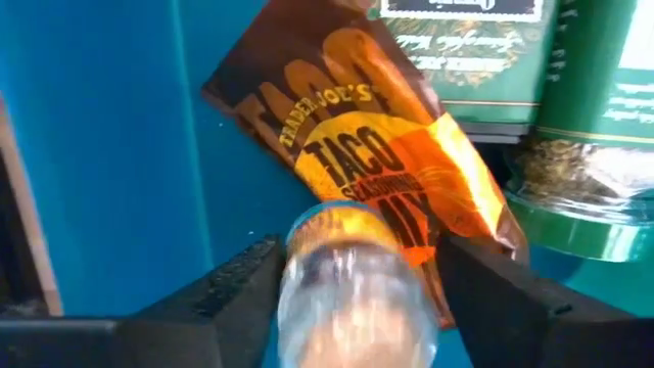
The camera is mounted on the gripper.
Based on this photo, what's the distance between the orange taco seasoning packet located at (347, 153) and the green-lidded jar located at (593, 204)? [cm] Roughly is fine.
7
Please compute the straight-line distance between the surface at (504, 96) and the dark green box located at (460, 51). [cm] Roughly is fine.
2
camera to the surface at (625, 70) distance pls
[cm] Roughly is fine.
8
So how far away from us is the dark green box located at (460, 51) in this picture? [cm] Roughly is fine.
10
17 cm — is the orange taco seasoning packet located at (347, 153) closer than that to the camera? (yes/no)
yes
